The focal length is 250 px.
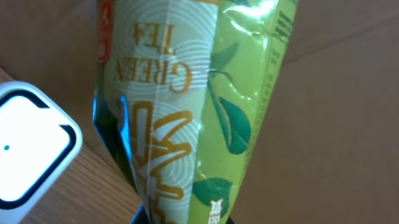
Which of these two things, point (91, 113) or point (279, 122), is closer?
point (279, 122)

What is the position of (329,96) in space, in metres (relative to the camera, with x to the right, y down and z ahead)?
(0.130, -0.015, 0.255)

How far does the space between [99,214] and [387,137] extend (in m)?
0.35

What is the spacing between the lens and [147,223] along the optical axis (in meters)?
0.07

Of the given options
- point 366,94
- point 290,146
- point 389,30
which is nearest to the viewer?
point 389,30

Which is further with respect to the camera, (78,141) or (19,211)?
(78,141)

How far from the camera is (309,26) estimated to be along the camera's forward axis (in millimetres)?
214

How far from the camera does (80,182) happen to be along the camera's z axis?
0.999 feet

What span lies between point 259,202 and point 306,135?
0.426 feet

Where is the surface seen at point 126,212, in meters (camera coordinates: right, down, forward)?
(-0.106, 0.148, 0.347)

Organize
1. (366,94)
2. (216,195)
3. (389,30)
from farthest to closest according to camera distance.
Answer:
(366,94), (389,30), (216,195)

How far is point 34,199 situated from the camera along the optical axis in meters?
0.20

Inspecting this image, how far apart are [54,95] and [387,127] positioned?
38.5 cm

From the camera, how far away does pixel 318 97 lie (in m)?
0.26

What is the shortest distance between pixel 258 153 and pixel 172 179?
0.26 m

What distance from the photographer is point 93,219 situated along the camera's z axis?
0.990ft

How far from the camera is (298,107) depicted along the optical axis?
26.7 cm

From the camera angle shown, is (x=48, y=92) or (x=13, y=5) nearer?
(x=13, y=5)

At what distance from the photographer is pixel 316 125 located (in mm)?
274

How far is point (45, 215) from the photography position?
0.846 ft

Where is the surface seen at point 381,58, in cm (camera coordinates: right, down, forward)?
(15.7, -4.6, 22.4)

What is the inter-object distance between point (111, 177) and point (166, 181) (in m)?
0.32

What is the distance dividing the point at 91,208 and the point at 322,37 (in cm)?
32.2
